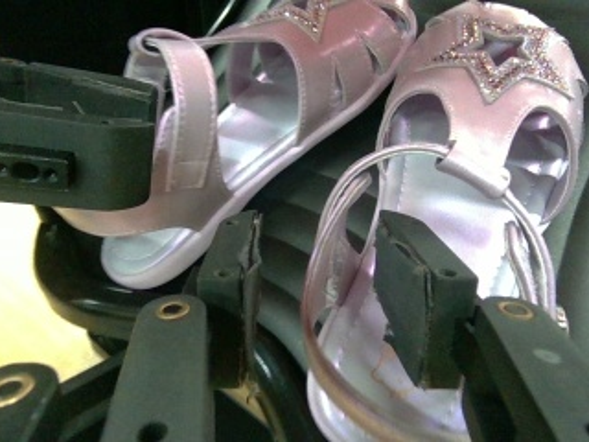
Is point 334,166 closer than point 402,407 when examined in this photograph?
No

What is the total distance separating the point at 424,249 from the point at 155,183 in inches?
3.62

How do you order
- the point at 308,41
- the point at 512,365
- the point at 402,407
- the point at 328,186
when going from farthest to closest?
1. the point at 328,186
2. the point at 308,41
3. the point at 402,407
4. the point at 512,365

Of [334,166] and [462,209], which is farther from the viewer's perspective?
[334,166]

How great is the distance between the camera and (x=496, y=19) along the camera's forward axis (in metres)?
0.145

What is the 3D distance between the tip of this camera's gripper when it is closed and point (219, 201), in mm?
62

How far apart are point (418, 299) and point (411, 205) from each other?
0.216 ft

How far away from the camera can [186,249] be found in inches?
6.39

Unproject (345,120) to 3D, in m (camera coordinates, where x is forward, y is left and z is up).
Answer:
(0.172, -0.022, 0.043)

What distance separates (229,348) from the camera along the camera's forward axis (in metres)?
0.075

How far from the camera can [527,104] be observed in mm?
129

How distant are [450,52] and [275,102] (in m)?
0.081

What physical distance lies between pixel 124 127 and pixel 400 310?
85 mm

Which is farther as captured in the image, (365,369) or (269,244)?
(269,244)

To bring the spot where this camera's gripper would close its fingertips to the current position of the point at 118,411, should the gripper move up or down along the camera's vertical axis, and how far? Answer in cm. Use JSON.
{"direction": "down", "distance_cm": 1.7}

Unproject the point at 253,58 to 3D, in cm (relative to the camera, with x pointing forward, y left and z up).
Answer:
(19.8, 2.1, 8.1)

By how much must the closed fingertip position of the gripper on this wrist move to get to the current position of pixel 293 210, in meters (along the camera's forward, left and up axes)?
(0.067, 0.006, 0.011)

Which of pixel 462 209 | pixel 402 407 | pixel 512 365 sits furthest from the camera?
pixel 462 209

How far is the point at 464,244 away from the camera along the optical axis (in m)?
0.126

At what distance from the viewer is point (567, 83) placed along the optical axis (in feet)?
0.448

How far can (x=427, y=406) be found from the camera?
9.5 cm

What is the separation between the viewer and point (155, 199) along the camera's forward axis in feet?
0.446

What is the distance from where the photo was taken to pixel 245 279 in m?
0.075

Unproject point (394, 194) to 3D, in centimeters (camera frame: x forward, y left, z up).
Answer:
(14.1, -3.5, 0.9)

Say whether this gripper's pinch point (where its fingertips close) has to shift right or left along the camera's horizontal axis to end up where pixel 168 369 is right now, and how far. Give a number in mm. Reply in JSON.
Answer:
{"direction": "left", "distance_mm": 24}

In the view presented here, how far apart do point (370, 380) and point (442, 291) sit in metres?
0.044

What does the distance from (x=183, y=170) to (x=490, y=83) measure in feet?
0.352
